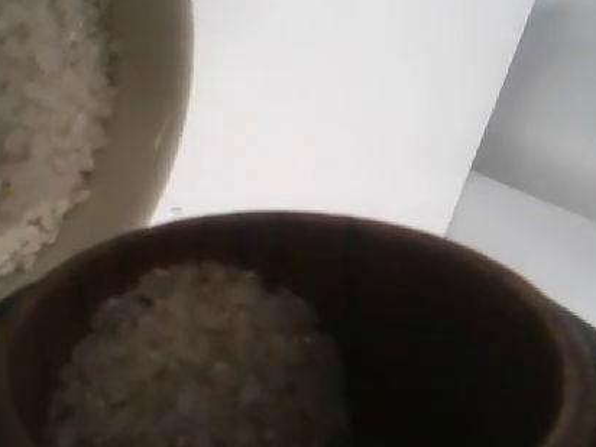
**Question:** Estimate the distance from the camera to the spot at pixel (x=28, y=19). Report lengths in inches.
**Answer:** 5.1 inches.

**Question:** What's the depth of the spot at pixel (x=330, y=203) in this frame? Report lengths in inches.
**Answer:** 13.0 inches.

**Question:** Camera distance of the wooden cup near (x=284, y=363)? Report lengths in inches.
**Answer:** 4.5 inches.

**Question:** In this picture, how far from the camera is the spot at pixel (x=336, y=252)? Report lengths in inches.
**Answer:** 4.8 inches.

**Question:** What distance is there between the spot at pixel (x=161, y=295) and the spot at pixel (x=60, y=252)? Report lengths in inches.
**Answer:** 1.9 inches.

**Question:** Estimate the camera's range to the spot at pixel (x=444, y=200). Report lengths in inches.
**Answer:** 17.4 inches.

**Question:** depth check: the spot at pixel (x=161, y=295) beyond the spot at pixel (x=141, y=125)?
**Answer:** No.

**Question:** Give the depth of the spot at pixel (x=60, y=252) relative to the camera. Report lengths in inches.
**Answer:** 6.0 inches.

